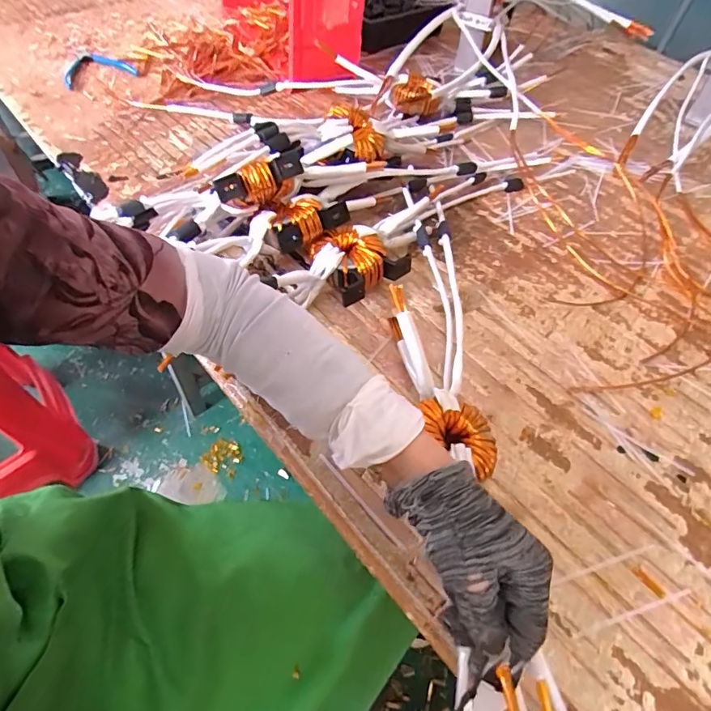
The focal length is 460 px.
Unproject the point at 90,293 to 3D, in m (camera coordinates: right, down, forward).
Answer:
(-0.148, -0.034, 0.258)

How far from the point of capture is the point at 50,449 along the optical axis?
1.029 meters

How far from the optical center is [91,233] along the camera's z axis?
0.267 meters

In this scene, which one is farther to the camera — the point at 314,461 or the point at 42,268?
the point at 314,461

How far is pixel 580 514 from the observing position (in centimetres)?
42.8

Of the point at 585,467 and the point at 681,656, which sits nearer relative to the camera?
the point at 681,656

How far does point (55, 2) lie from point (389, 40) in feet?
2.321

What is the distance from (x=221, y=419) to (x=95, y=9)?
3.131ft

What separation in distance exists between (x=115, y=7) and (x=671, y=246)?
3.859 ft

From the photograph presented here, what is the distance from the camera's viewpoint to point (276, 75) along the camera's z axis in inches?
32.58

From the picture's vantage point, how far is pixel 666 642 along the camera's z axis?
14.63 inches

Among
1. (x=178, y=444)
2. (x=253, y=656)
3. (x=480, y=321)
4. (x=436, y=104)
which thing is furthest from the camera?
(x=178, y=444)

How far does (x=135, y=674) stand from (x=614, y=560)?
42.6 centimetres

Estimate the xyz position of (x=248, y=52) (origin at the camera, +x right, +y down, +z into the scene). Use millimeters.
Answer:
(-199, -564, 862)

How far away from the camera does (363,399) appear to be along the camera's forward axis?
12.45 inches

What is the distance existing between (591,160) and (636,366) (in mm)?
398

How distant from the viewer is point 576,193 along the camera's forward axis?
704 millimetres

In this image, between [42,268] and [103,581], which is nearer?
[42,268]

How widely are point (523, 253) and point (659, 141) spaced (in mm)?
445

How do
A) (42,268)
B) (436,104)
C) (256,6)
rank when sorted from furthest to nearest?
1. (256,6)
2. (436,104)
3. (42,268)

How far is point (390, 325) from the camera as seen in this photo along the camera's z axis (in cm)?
53.3

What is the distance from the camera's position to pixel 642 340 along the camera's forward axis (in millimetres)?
553

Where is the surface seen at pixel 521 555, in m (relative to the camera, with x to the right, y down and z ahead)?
(0.096, 0.117, 0.270)
